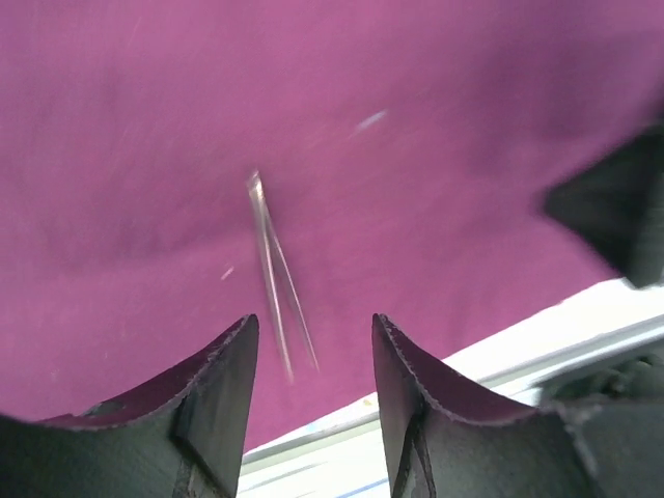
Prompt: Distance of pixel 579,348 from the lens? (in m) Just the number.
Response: 0.35

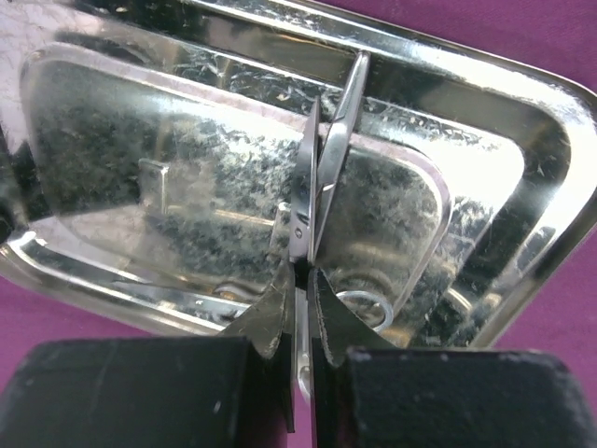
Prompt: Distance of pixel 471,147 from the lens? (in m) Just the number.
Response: 0.12

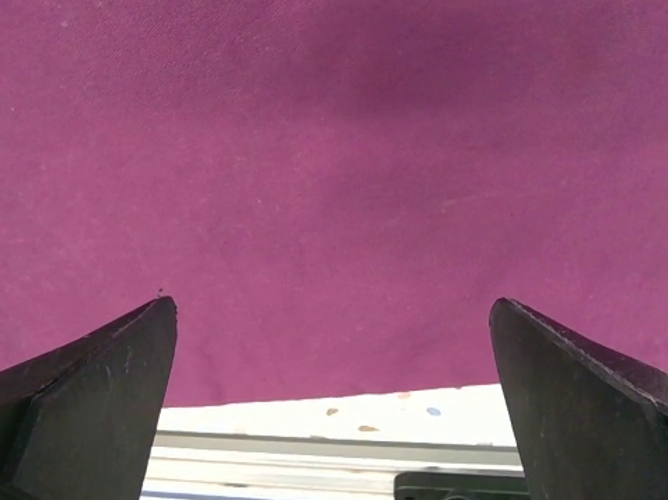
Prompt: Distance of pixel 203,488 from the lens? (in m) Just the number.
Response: 0.39

